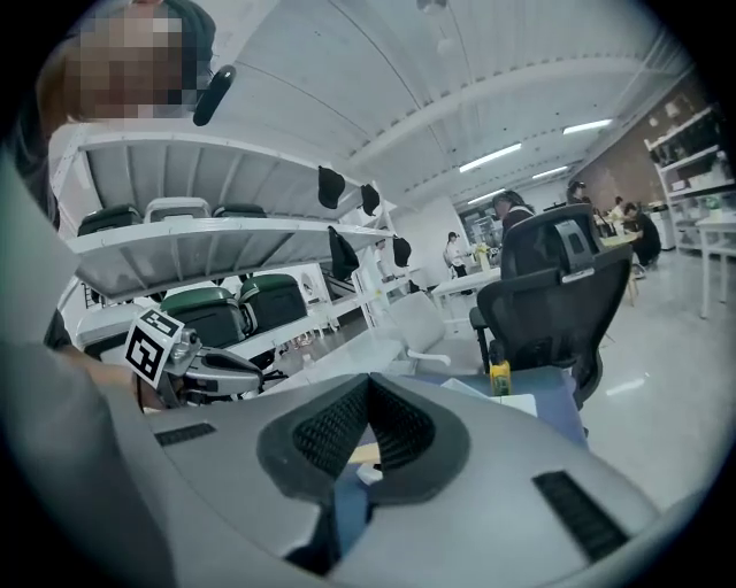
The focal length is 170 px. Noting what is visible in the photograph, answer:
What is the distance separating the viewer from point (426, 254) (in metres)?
4.51

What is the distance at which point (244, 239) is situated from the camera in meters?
0.64

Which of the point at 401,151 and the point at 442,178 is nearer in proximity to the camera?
the point at 401,151

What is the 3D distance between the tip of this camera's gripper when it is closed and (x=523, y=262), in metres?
0.52

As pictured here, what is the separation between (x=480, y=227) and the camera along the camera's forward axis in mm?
4473

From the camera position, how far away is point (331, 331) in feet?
12.63

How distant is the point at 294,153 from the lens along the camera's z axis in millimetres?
1540

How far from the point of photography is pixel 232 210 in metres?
0.64

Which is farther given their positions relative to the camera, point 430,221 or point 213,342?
point 430,221

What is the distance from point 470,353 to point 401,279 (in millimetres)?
746

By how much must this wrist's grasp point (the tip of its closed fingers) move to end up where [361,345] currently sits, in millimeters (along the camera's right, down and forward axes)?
(-63, 402, 1273)

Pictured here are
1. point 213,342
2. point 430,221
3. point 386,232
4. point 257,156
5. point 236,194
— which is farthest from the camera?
point 430,221

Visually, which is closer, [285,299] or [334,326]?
[285,299]

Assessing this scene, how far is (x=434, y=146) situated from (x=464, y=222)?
2.98 meters

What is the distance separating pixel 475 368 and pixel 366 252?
1423 millimetres

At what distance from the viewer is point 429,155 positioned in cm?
250.1

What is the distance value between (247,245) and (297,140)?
5.621ft

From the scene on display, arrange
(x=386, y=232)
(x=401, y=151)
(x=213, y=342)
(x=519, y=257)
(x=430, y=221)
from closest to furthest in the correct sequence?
(x=519, y=257)
(x=213, y=342)
(x=386, y=232)
(x=401, y=151)
(x=430, y=221)

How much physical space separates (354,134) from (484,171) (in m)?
3.44

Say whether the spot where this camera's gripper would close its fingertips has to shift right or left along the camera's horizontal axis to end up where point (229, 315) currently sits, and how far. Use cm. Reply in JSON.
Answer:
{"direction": "left", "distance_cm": 50.6}

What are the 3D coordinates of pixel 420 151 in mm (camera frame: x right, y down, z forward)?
(813, -2257, 2314)

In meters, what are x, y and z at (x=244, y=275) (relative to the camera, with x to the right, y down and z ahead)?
(-0.862, -0.100, 1.034)

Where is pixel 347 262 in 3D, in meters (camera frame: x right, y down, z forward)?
(-0.109, -0.133, 0.830)

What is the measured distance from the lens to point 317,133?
155.1 centimetres

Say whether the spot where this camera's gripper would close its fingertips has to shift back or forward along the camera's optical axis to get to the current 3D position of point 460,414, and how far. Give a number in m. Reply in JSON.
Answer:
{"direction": "back", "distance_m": 0.056}

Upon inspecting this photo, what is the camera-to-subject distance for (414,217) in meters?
4.53

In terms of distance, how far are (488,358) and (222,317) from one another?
1213 millimetres
